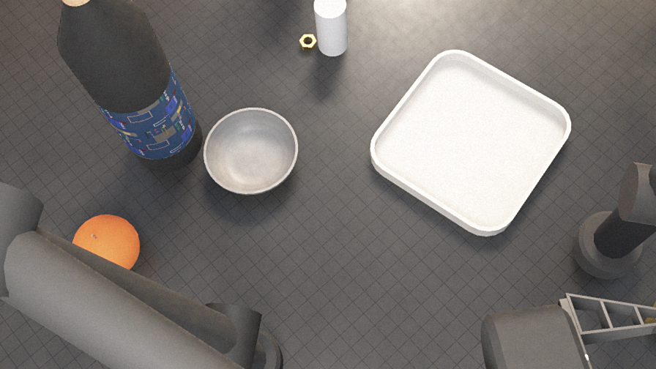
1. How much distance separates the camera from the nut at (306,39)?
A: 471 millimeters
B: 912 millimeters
B
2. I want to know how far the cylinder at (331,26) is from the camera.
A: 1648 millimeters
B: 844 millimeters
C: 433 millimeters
B
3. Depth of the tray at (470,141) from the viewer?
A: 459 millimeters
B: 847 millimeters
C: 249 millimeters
B
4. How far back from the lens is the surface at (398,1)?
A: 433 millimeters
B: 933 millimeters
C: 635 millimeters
B
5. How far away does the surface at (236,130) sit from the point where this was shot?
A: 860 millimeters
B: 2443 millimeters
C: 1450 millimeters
A
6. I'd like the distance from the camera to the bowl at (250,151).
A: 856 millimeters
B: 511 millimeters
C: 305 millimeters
A
